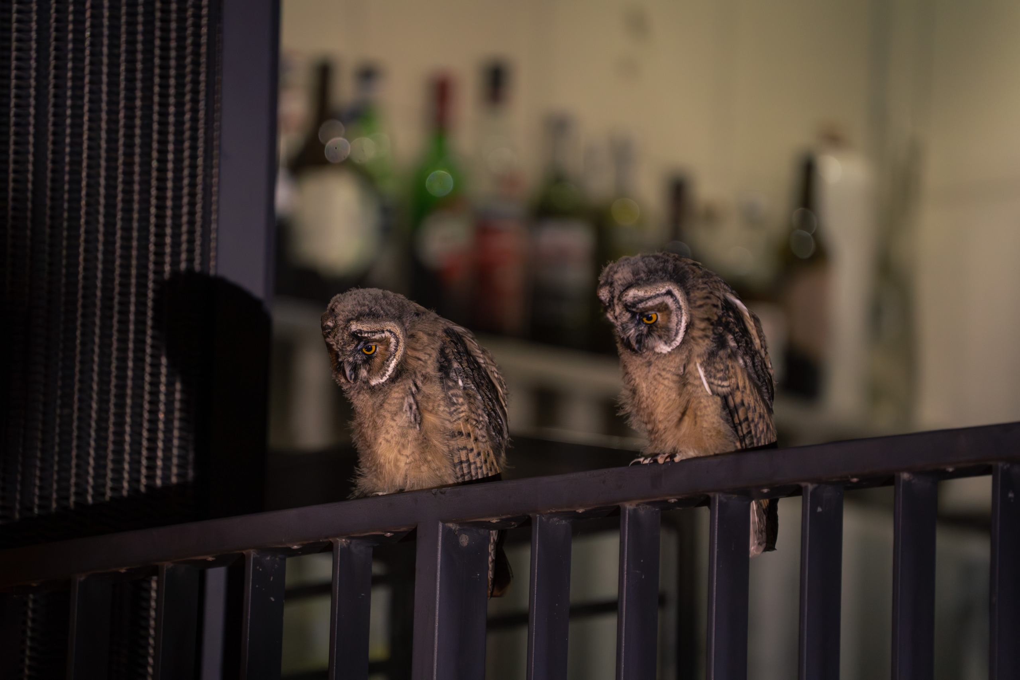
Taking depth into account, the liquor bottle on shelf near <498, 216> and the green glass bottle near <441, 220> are 0.07 m apart.
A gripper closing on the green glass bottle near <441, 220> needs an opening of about 0.07 m.
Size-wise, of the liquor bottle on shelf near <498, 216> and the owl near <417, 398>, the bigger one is the liquor bottle on shelf.
